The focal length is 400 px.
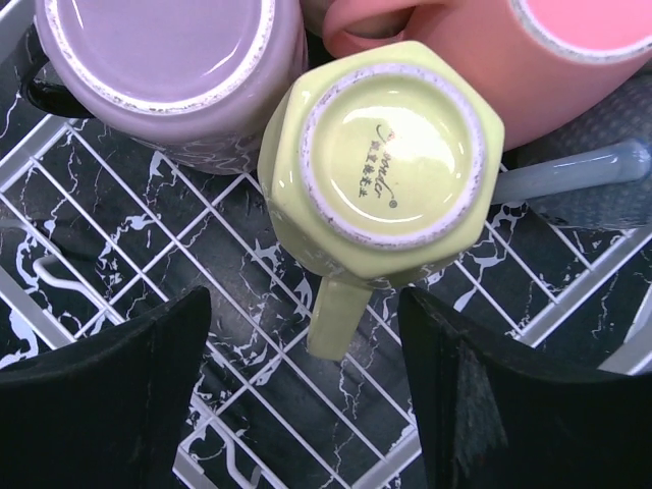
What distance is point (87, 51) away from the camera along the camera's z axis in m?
0.122

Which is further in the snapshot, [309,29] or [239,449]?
[239,449]

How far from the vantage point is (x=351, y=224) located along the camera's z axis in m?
0.101

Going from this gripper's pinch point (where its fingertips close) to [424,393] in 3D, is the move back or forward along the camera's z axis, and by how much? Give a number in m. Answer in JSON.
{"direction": "back", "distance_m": 0.032}

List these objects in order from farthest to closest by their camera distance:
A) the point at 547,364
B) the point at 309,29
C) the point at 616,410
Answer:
1. the point at 309,29
2. the point at 547,364
3. the point at 616,410

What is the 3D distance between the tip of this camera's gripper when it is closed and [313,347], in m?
0.031

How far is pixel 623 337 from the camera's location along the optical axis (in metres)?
0.269

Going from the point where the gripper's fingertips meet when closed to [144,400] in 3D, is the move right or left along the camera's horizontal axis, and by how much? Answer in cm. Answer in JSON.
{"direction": "left", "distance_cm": 3.4}

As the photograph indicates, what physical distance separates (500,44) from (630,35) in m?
0.033

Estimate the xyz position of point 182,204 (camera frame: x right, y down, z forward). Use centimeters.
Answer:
(-9.2, -2.8, 25.5)

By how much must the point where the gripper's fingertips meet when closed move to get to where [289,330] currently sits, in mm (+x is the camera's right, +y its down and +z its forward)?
(-16, 37, 113)

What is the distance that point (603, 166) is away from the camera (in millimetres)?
147

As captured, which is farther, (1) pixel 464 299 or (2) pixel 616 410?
(1) pixel 464 299

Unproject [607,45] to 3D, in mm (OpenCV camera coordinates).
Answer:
(76, -55, 108)

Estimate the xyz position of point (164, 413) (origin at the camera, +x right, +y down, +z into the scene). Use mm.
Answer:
(-42, 43, 103)

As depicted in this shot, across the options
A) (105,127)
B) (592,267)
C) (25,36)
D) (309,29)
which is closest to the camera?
(25,36)

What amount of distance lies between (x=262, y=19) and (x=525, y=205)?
0.208 m

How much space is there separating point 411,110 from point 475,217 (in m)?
0.032

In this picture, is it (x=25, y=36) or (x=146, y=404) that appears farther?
(x=25, y=36)

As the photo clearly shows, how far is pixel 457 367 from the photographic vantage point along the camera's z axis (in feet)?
0.297

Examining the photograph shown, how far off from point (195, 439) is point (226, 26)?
0.251 metres

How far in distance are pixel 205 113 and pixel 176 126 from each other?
1.0cm

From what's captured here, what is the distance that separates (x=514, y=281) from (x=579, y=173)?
0.413 ft

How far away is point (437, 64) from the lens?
0.102m

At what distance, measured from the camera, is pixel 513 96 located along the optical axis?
0.419 feet

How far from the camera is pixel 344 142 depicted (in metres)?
0.102

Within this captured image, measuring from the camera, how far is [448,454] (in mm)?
97
